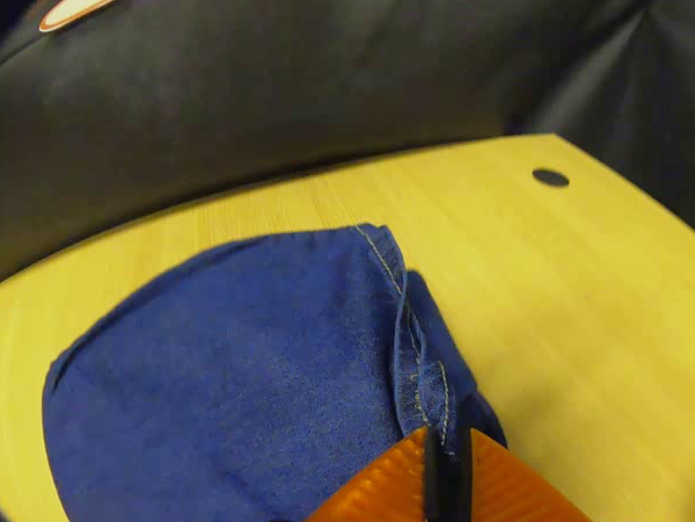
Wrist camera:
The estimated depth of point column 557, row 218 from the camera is 14 inches.
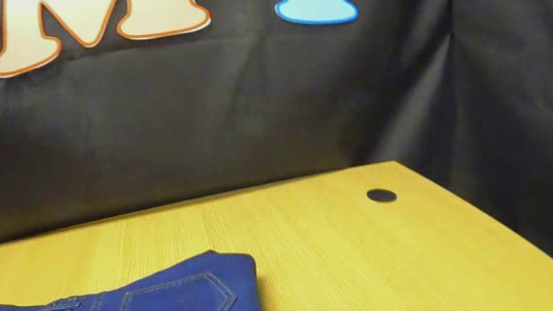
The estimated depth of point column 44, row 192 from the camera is 19 inches.
